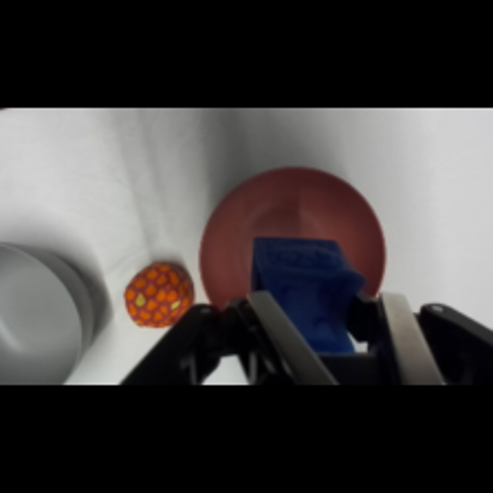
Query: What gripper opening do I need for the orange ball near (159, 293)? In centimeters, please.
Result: 6.5 cm
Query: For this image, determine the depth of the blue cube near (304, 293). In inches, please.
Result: 5.2 in
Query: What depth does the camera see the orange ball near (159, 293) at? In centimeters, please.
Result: 25.9 cm
